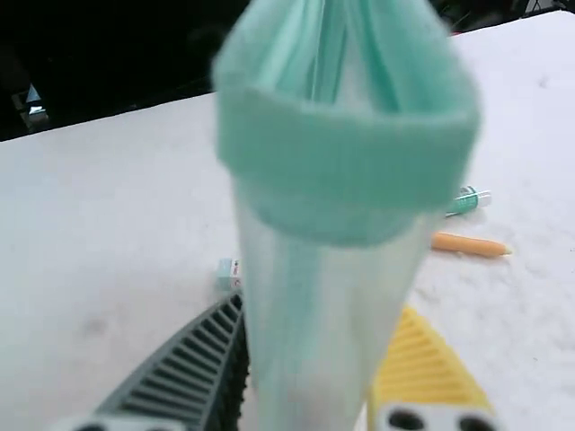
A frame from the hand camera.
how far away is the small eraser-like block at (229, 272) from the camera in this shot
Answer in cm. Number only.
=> 28.8
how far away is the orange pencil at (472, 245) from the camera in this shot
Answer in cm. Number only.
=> 29.4
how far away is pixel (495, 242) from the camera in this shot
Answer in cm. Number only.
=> 29.4
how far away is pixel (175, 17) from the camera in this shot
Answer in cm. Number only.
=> 62.4
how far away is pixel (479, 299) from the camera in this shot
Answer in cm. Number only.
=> 27.2
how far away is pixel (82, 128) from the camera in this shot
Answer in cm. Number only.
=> 43.6
